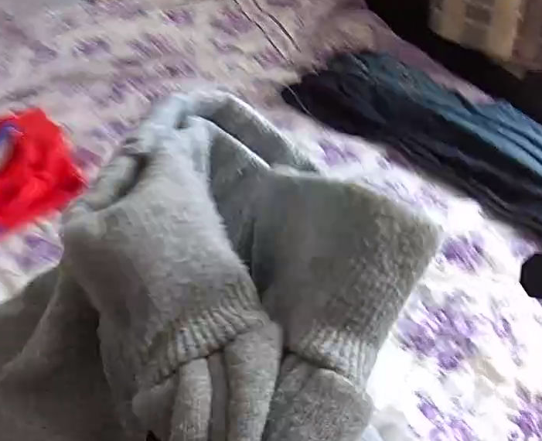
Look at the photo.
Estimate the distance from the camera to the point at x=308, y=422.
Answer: Its depth is about 0.091 metres.
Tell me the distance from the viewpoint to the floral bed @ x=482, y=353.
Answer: It's 0.300 metres away.
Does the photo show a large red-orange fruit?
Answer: No.
